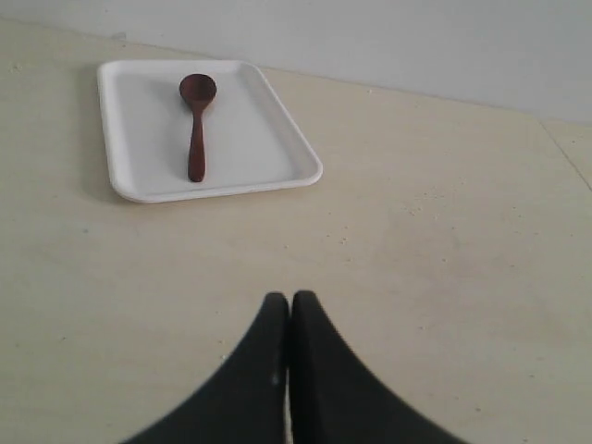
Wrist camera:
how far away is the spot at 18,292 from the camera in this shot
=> 307 millimetres
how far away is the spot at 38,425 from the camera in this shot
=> 248 millimetres
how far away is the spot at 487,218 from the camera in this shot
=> 457 millimetres
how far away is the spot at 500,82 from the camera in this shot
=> 638 millimetres
